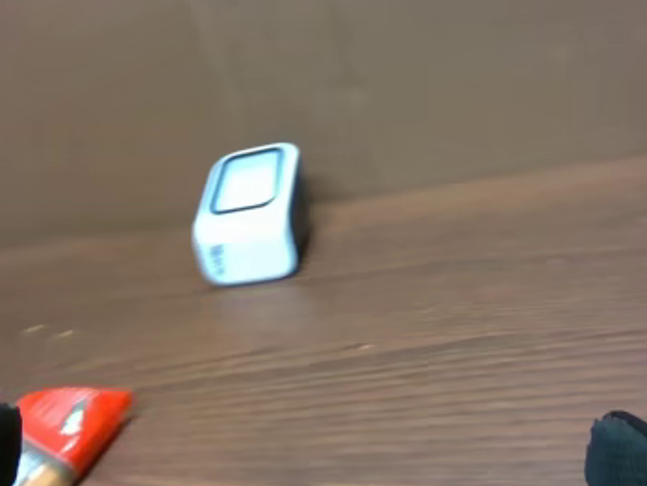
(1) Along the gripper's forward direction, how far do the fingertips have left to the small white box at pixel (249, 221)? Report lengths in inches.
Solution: 16.5 inches.
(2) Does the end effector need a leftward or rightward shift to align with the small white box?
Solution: Left.
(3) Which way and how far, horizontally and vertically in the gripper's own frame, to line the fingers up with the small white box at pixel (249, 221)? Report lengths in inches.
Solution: 2.0 inches to the left; 6.1 inches down.
